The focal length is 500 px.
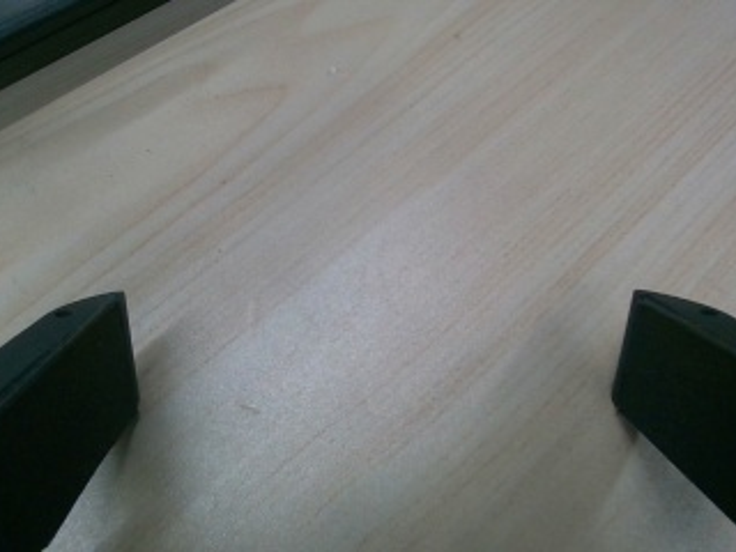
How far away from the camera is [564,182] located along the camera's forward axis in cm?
16.9

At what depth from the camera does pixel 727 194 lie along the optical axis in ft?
0.556

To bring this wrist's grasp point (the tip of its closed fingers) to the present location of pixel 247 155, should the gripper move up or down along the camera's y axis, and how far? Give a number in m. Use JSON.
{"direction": "up", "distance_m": 0.050}

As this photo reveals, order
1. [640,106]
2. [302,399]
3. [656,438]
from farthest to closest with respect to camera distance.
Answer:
[640,106]
[302,399]
[656,438]

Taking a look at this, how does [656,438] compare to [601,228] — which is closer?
[656,438]

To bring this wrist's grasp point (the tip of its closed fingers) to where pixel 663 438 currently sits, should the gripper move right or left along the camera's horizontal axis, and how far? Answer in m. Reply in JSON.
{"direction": "right", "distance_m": 0.053}

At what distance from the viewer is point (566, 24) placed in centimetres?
20.4

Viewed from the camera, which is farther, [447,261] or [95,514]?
[447,261]

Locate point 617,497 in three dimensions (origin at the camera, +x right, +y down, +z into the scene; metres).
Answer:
(0.061, 0.055, 0.128)

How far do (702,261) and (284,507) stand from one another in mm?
140

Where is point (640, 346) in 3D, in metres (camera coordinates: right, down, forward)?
(0.050, 0.013, 0.096)

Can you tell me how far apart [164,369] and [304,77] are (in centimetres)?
11.9

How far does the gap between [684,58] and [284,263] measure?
0.170 m

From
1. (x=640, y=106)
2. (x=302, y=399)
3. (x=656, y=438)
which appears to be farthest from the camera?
(x=640, y=106)

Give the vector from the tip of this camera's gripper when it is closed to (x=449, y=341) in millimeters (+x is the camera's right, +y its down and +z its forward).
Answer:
(23, 11, 30)

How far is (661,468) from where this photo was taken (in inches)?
5.16

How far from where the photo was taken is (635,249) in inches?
6.26

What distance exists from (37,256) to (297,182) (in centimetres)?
8.7

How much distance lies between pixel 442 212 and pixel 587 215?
46mm

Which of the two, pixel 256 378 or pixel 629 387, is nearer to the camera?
pixel 629 387

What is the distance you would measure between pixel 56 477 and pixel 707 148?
207 millimetres

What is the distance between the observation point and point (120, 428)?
0.319 feet

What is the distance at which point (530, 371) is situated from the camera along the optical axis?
141 mm

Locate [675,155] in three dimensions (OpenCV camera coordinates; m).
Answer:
(0.102, -0.041, 0.176)

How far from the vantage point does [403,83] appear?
0.187m

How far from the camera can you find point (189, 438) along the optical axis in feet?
0.423

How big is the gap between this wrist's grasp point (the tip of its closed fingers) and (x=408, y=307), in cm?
3.6
